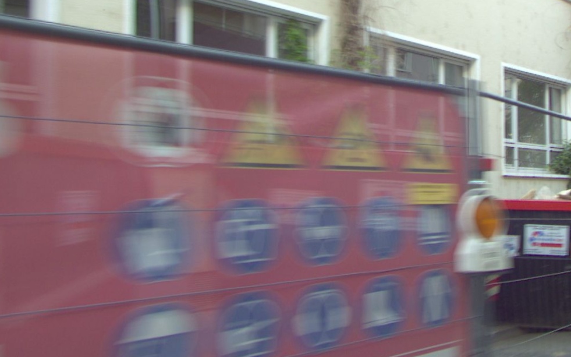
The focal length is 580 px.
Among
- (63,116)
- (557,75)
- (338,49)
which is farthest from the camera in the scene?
(557,75)

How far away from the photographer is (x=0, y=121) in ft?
5.52

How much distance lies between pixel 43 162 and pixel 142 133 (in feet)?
0.96

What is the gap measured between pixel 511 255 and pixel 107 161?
16.4 ft

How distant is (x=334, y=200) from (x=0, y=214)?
1.06 meters

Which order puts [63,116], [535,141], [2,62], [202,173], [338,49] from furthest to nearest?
[535,141]
[338,49]
[202,173]
[63,116]
[2,62]

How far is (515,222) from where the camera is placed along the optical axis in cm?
576

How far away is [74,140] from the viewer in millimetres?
1751

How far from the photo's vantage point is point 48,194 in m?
1.70

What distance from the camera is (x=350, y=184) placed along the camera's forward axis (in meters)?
2.21

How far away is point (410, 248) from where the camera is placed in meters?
9.32

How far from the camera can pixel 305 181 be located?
207 cm

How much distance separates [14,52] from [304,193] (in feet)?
3.28

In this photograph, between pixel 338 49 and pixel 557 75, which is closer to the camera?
pixel 338 49

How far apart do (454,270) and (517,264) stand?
4.19 meters

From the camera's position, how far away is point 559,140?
12.9 meters

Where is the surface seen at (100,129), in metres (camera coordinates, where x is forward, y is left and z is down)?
(1.78, 0.54, -0.14)

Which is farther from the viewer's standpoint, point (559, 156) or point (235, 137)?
point (559, 156)

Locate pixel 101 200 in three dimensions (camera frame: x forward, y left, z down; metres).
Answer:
(1.73, 0.52, 0.06)

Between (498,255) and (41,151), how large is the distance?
506cm

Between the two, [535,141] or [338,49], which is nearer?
[338,49]

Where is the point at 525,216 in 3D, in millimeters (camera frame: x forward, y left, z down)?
(5739, -2479, 375)

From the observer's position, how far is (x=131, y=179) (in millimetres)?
1794
